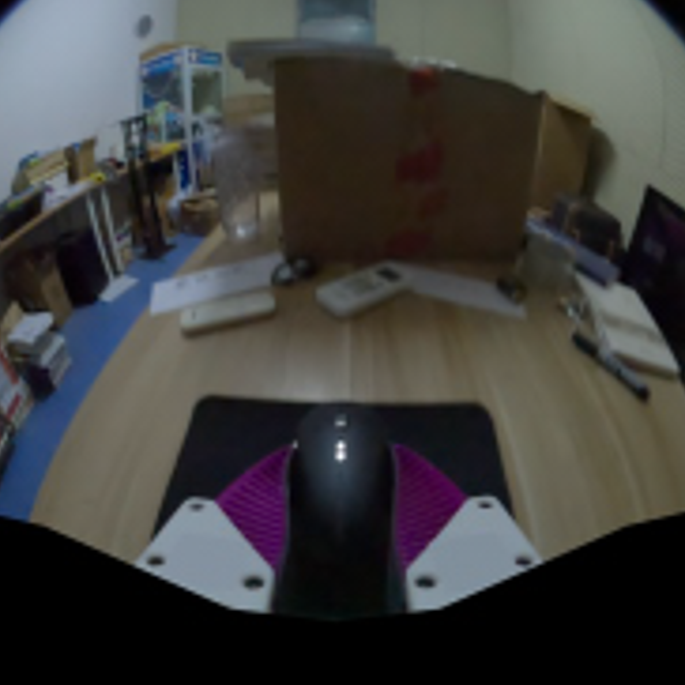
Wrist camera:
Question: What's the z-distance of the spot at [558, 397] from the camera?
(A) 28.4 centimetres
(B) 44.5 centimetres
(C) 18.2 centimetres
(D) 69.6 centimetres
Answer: (A) 28.4 centimetres

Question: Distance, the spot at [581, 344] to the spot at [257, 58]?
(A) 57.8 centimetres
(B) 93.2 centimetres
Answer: (A) 57.8 centimetres

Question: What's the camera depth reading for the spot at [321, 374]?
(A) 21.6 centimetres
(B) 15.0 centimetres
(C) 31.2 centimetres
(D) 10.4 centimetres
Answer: (C) 31.2 centimetres

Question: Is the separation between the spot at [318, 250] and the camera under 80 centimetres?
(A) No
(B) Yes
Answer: (B) Yes

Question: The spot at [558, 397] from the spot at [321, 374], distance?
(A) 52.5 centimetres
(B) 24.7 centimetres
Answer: (B) 24.7 centimetres

